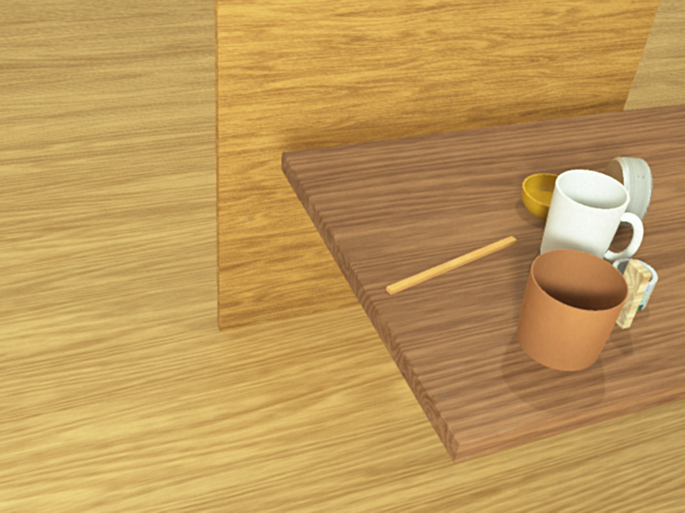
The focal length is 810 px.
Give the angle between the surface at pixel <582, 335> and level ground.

87°

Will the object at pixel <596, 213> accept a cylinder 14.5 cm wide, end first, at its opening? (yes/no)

no

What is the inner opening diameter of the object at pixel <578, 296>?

9.2 cm

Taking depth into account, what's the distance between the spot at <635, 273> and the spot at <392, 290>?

25.1 cm

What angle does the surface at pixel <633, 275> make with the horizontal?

89°

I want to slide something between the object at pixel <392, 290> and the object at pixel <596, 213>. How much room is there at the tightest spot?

2.9 cm

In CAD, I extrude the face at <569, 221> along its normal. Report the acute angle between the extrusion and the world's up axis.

87°

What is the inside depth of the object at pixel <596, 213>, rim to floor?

9.3 cm

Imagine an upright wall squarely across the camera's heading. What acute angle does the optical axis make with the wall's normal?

38°

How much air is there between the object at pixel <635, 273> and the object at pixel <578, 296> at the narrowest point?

3.2 cm

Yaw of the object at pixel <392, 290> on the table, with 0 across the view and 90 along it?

35°

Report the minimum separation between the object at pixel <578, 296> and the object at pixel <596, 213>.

6.6 cm

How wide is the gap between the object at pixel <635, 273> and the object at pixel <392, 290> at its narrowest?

14.4 cm

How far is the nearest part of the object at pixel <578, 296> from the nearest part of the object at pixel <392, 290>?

10.1 cm

